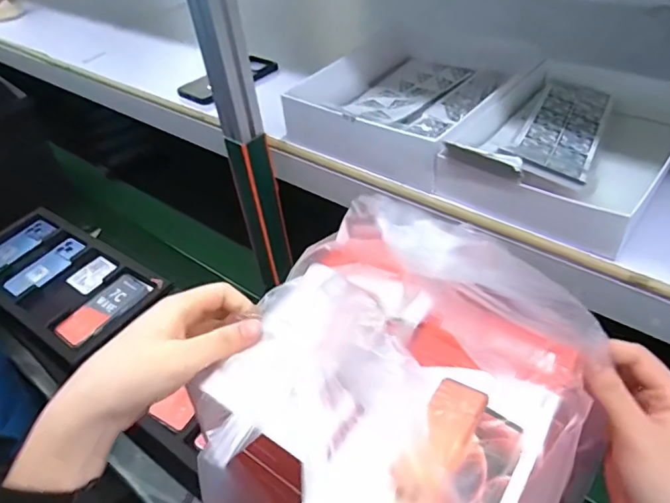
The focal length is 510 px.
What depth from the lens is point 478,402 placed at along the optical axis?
0.291 metres

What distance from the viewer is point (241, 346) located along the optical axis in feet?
1.086

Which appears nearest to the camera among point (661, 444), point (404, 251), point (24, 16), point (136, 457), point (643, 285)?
point (404, 251)

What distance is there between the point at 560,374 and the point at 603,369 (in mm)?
51

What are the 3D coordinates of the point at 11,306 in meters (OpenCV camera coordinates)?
(-0.623, 0.107, 0.985)

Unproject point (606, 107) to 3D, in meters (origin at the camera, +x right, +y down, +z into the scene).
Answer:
(0.352, -0.186, 0.661)

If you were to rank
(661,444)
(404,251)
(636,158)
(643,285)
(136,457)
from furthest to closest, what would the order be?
(136,457)
(636,158)
(643,285)
(661,444)
(404,251)

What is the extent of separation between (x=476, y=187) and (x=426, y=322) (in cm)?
25.5

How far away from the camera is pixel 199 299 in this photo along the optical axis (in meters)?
0.343

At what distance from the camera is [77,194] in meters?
1.496

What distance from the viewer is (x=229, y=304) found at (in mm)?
359

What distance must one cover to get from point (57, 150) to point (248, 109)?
102.1 centimetres

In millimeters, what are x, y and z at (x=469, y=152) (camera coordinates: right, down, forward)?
(133, -98, 507)

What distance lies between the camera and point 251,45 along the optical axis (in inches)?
57.98

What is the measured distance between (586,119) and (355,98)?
31.3cm

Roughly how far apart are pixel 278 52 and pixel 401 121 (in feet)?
3.086

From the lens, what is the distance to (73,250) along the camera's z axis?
43.91 inches

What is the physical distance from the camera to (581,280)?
0.525 meters

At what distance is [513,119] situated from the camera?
2.227ft

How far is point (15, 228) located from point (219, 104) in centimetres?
80.5

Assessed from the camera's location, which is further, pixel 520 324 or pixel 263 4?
pixel 263 4

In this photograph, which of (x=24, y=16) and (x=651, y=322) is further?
(x=24, y=16)

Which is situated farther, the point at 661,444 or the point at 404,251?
the point at 661,444
